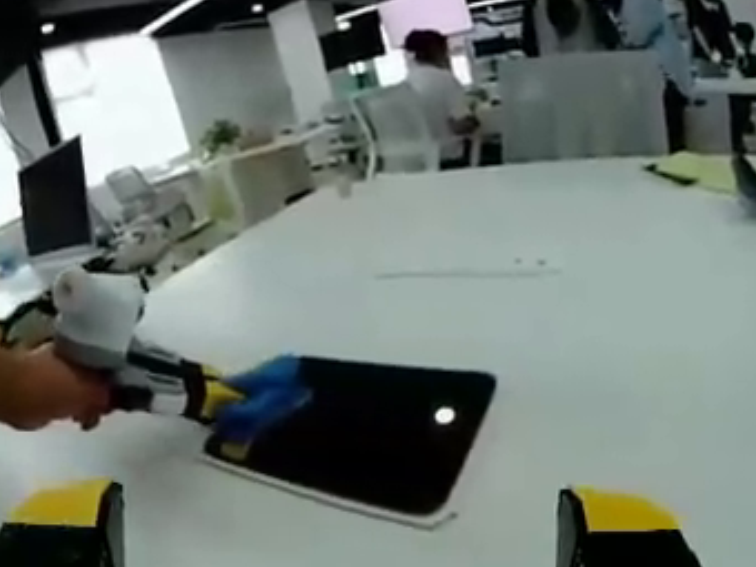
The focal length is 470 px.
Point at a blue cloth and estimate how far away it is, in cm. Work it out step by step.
Position in the image: (274, 388)
Endpoints: (213, 419), (300, 385)
Span in the image = sqrt((300 - 213)**2 + (419 - 385)**2) = 93 px
Physical span ~ 8.9 cm
Depth = focal length * physical span / span in the image = 470 * 8.9 / 93 = 45.0 cm
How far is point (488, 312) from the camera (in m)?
0.485
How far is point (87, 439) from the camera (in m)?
0.456
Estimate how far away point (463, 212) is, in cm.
81.9
